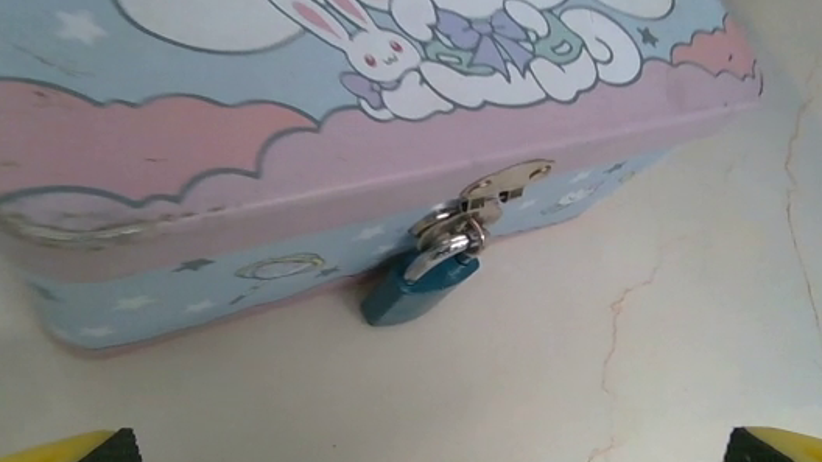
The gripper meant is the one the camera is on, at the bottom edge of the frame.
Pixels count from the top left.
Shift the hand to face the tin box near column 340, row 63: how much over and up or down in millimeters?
Approximately 15 mm left and 53 mm up.

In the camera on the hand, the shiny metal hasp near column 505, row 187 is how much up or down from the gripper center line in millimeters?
The shiny metal hasp near column 505, row 187 is 25 mm up.

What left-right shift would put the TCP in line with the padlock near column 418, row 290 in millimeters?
From here, 2 mm left.

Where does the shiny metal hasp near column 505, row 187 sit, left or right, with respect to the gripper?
Right, judging by the image.

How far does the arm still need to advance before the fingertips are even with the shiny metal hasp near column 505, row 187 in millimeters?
50 mm in the pointing direction.

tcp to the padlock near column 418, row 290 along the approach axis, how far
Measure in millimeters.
Approximately 61 mm.

